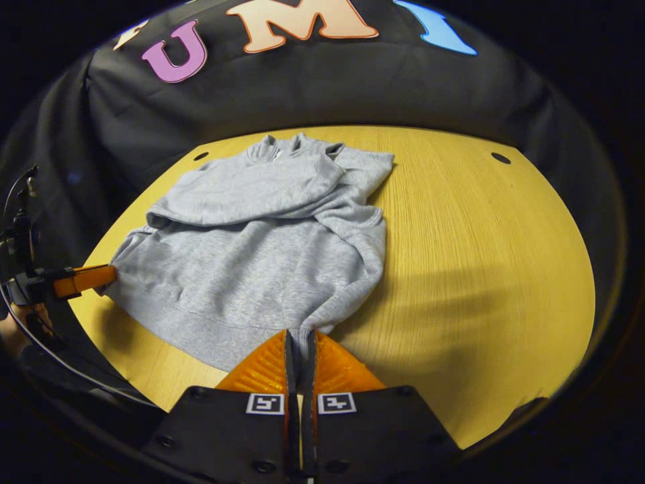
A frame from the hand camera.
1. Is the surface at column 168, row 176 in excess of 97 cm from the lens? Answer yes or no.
no
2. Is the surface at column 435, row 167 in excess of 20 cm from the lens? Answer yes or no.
yes
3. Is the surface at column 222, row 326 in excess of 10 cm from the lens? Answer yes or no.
yes
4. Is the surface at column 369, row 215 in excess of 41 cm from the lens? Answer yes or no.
no
